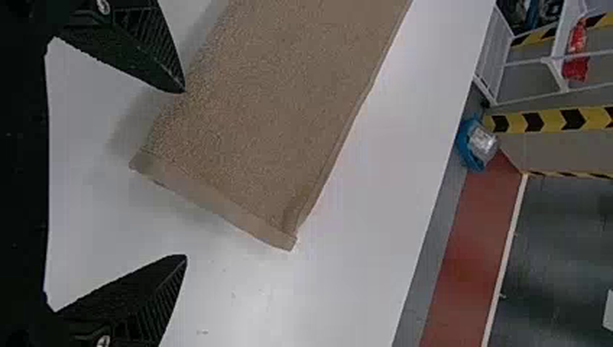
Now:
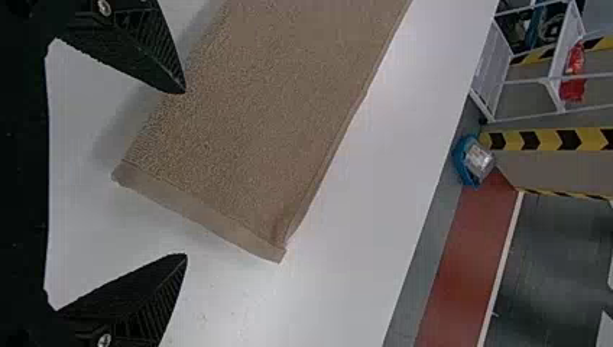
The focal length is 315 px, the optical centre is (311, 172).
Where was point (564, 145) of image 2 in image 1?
[568, 124]
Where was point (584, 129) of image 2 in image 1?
[588, 108]
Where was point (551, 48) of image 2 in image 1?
[553, 27]
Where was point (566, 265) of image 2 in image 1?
[571, 245]
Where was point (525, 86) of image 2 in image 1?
[527, 66]
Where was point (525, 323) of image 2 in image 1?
[532, 303]
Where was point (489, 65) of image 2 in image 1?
[490, 48]
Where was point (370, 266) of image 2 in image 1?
[386, 244]
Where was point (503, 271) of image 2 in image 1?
[510, 253]
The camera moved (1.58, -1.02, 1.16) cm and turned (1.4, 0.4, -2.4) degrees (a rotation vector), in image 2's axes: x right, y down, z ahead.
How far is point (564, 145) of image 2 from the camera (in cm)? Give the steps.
Match in image 1: (568, 124)
Lens distortion: small
With the camera's turn undone = (568, 124) rotated by (-1.4, -0.4, 2.4) degrees = (565, 143)
Shift in y = 143 − 145 = -2 px, too small to triangulate
Depth by eye ≈ 177.0 cm
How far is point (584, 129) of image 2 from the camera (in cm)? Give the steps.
Match in image 1: (588, 108)
Lens distortion: small
With the camera's turn undone = (588, 108) rotated by (-1.4, -0.4, 2.4) degrees = (585, 128)
Shift in x = 585 − 584 = 1 px, too small to triangulate
Depth by eye ≈ 169.3 cm
